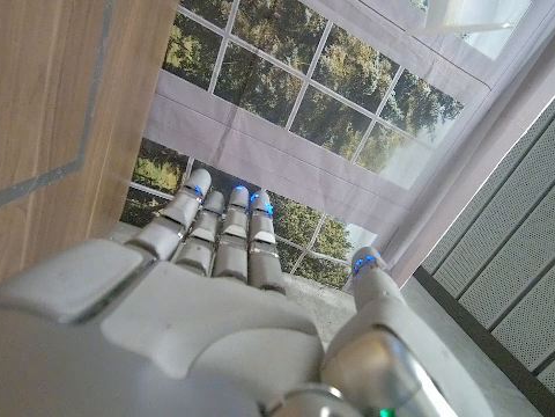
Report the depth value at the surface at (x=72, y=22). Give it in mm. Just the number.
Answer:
270
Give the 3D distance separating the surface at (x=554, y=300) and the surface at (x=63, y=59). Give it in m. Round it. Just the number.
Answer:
1.57
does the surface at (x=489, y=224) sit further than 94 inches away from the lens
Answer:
no
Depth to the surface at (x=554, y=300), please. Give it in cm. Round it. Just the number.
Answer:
101
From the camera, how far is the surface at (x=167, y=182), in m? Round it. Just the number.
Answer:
0.67
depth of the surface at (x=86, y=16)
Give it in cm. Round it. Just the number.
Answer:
29
